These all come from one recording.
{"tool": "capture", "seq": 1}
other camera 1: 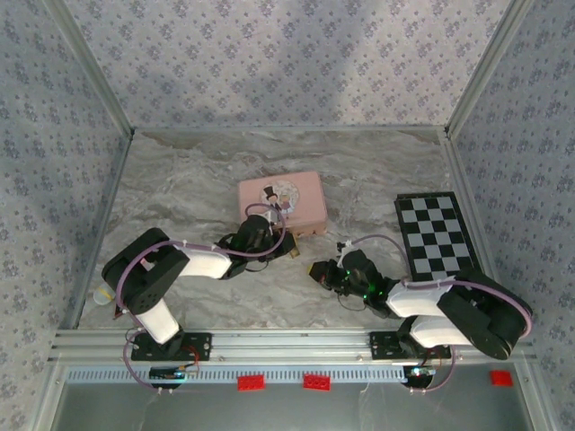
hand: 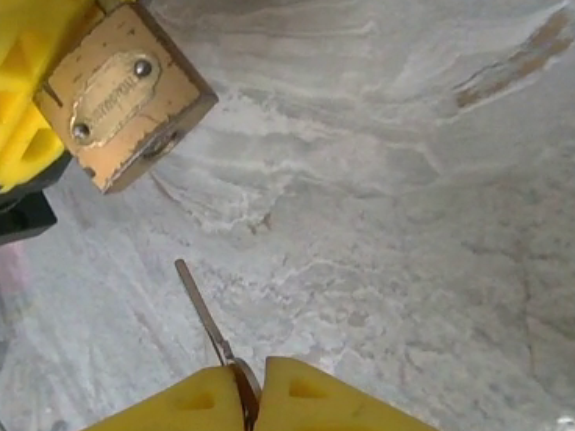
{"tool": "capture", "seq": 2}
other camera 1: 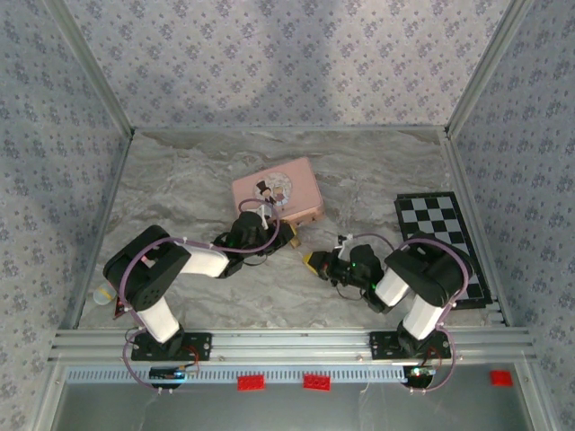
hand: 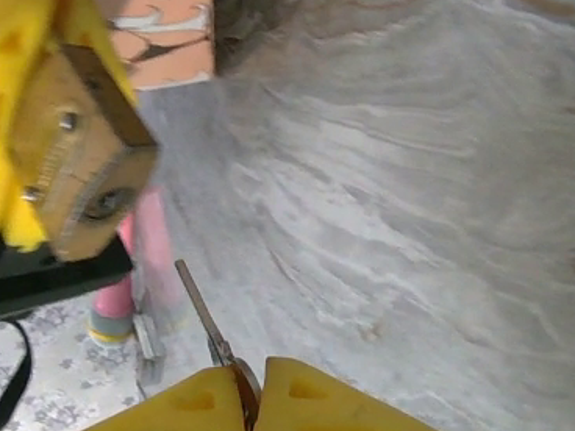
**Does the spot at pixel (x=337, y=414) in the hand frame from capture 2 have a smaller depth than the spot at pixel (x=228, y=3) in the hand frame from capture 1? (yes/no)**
yes

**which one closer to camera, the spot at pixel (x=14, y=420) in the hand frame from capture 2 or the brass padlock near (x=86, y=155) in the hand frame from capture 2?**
the brass padlock near (x=86, y=155) in the hand frame from capture 2

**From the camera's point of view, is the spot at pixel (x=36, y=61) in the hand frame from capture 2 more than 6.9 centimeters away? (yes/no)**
yes

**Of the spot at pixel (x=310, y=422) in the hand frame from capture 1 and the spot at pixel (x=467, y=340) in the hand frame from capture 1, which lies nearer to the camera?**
the spot at pixel (x=310, y=422) in the hand frame from capture 1

